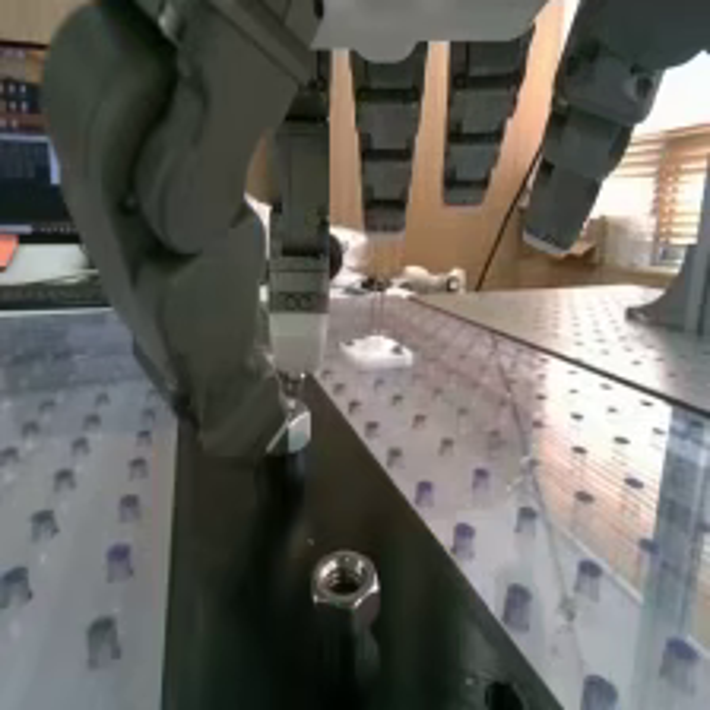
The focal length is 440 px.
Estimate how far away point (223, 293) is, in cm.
7.9
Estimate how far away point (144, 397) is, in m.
0.231
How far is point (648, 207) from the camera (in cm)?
269.9
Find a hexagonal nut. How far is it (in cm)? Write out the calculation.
Location: (343, 584)
Endpoints: (312, 591), (378, 591)
Apparent size = 378 - 312 = 66 px
Physical size ~ 1.3 cm
Depth = focal length * physical size / apparent size = 440 * 1.3 / 66 = 8.7 cm
